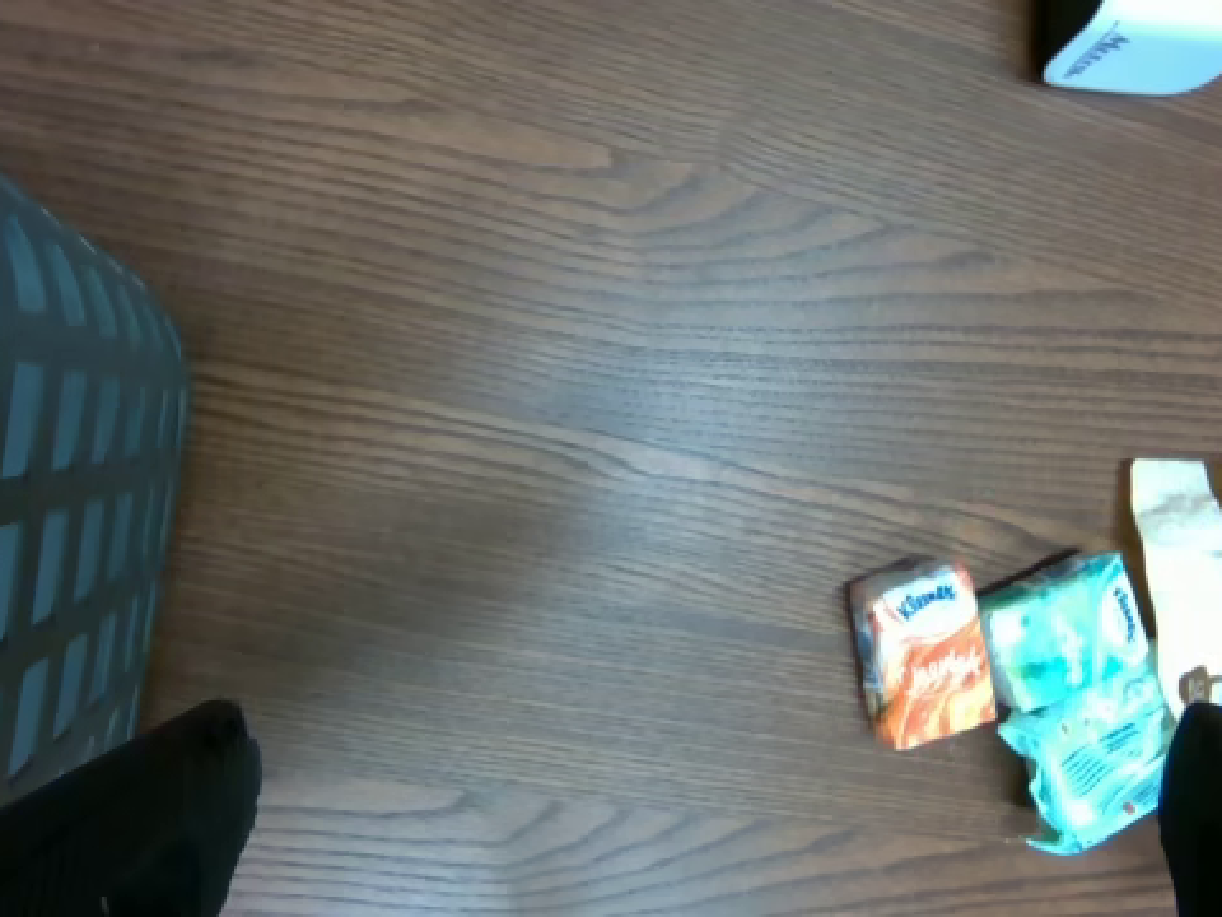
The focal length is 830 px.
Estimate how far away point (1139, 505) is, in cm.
40.9
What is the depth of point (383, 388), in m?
0.342
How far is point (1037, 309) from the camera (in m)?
0.403
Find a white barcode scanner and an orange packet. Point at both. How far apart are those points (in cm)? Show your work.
White barcode scanner: at (1123, 47), depth: about 36.6 cm
Orange packet: at (920, 640), depth: about 36.2 cm
Difference in the image plane: about 28.0 cm
Depth difference = 36.6 - 36.2 = 0.4 cm
Straight-line distance = sqrt(difference in the image plane^2 + depth difference^2) = sqrt(28.0^2 + 0.4^2) = 28.0 cm
